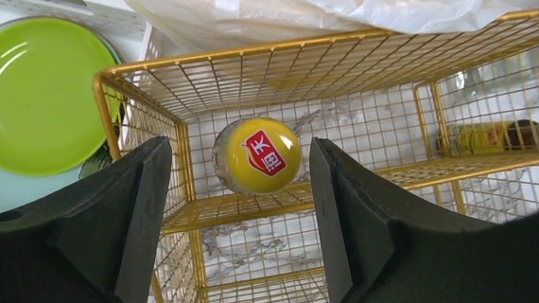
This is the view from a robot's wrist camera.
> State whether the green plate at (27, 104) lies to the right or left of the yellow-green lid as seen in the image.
left
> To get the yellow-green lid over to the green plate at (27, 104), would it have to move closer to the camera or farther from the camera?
farther
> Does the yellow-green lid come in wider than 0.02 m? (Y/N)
Y
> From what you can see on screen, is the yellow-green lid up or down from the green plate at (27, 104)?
down
